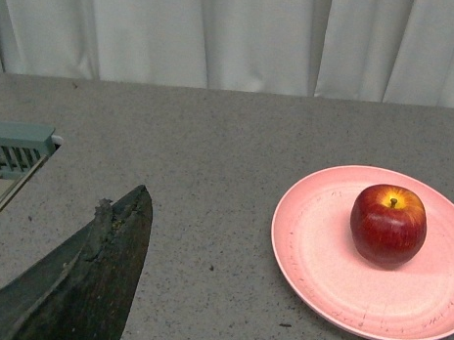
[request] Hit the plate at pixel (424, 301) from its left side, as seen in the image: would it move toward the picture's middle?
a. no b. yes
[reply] a.
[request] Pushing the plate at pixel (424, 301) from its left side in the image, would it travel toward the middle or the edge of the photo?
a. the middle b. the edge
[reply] b.
